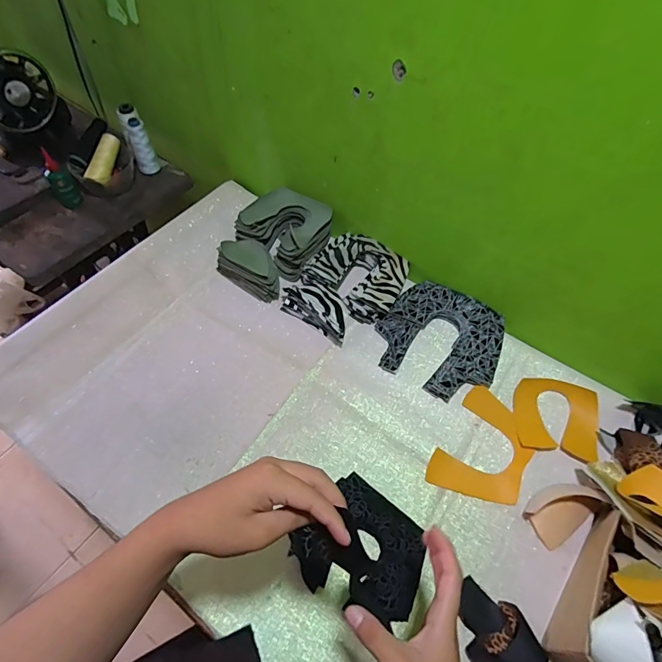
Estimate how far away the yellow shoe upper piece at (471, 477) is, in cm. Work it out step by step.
Endpoints: (486, 387), (450, 490)
Actual span ~ 15.8 cm
Span in pixels = sqrt((486 - 450)**2 + (490 - 387)**2) = 109 px
Focal length ~ 420 px
Distance from the camera = focal length * actual span / span in pixels = 420 * 15.8 / 109 = 60.9 cm
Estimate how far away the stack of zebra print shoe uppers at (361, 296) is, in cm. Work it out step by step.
Endpoints: (319, 251), (394, 303)
Actual span ~ 16.3 cm
Span in pixels = sqrt((394 - 319)**2 + (303 - 251)**2) = 91 px
Distance from the camera = focal length * actual span / span in pixels = 420 * 16.3 / 91 = 75.2 cm
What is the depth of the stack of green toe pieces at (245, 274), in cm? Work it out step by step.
Endpoints: (218, 247), (279, 288)
Actual span ~ 13.0 cm
Span in pixels = sqrt((279 - 218)**2 + (288 - 247)**2) = 73 px
Distance from the camera = focal length * actual span / span in pixels = 420 * 13.0 / 73 = 74.8 cm
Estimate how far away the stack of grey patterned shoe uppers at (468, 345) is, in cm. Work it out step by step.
Endpoints: (378, 320), (493, 381)
Actual span ~ 21.4 cm
Span in pixels = sqrt((493 - 378)**2 + (381 - 320)**2) = 130 px
Distance from the camera = focal length * actual span / span in pixels = 420 * 21.4 / 130 = 69.1 cm
